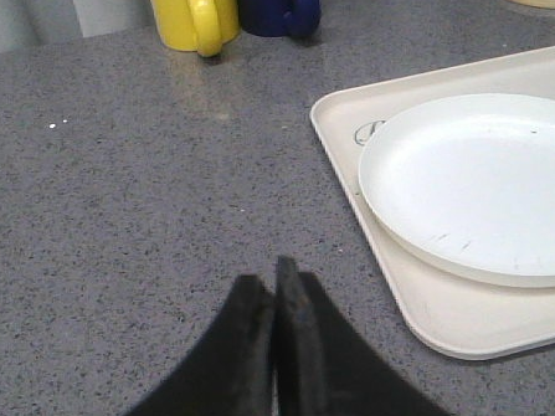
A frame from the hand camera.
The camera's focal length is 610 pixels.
Give me the range from the camera to the point at (37,241).

421 mm

Okay, the point at (276,114) versus the point at (185,212): which one's closer to the camera?

the point at (185,212)

The point at (535,132) closer than 200 mm to the lens? Write 1 for yes and 0 for no.

0

